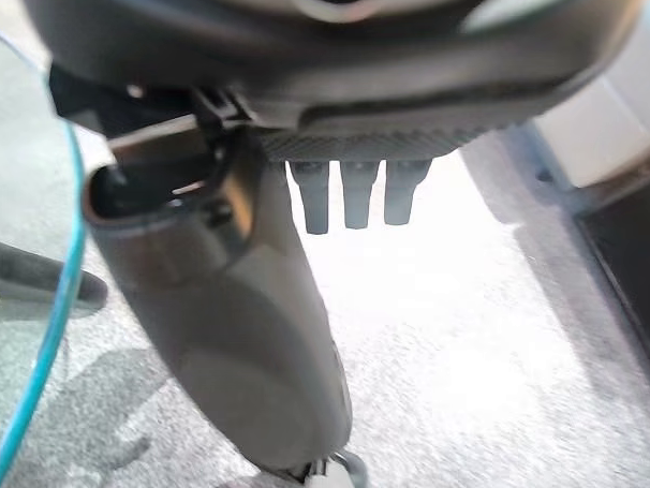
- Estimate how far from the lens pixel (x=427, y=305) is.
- Approximately 0.554 m
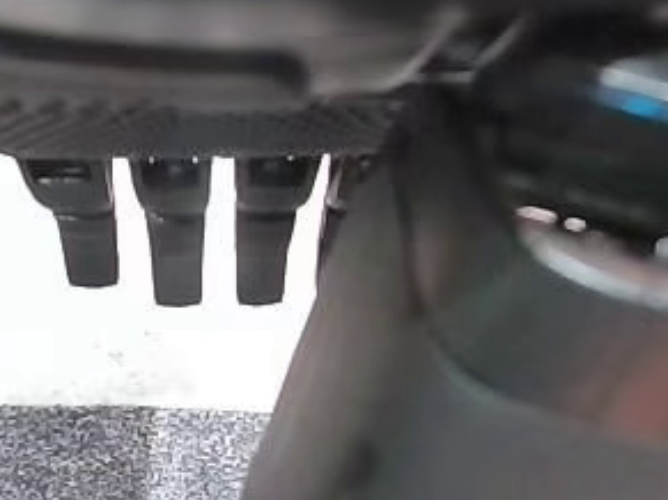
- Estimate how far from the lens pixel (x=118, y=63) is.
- Approximately 0.054 m
